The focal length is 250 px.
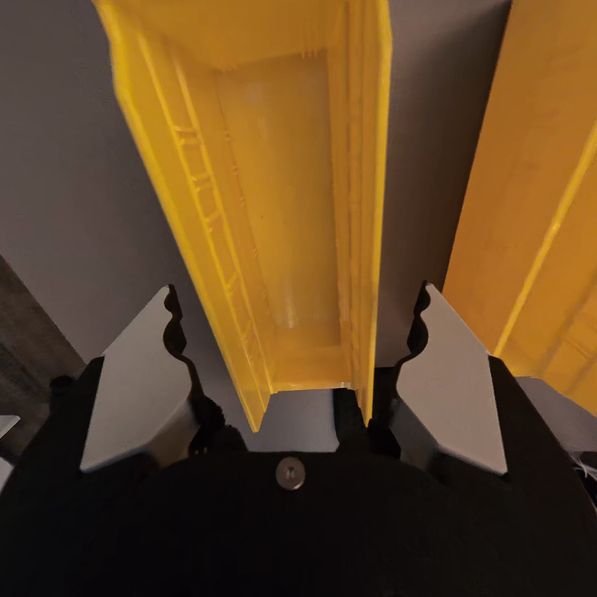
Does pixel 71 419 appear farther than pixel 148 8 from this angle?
No

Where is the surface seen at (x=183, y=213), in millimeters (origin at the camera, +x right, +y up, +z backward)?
(-60, 44, -131)

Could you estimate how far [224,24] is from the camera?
122mm

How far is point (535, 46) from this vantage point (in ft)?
0.426

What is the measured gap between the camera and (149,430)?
0.202 feet

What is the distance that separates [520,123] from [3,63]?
33.5 centimetres

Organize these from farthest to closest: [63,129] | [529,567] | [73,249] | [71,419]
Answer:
[73,249], [63,129], [71,419], [529,567]

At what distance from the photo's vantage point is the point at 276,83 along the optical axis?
174 millimetres

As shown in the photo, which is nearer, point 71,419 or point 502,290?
point 71,419

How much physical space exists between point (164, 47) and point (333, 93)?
9.8cm

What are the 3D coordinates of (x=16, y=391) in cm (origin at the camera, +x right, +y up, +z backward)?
(-176.8, -58.6, -157.1)

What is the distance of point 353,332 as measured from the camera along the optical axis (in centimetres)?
21.3

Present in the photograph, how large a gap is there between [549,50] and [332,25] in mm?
108

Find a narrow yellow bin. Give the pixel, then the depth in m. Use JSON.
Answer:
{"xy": [278, 200], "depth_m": 0.215}

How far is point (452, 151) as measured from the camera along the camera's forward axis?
192 millimetres

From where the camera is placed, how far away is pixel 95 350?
1.047ft

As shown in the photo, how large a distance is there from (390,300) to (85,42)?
31.0 centimetres

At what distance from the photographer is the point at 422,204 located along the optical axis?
213 millimetres
